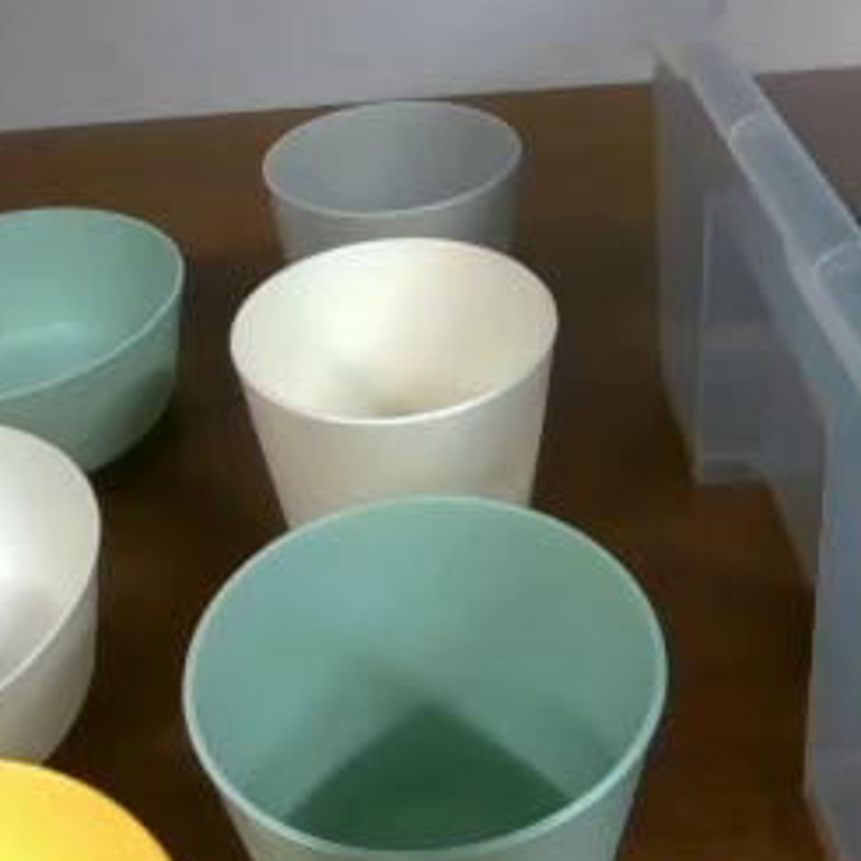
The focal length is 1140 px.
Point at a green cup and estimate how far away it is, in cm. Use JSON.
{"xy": [425, 652], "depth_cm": 23.2}
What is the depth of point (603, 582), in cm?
20.4
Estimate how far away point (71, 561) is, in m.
0.29
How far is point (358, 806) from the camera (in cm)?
24.7
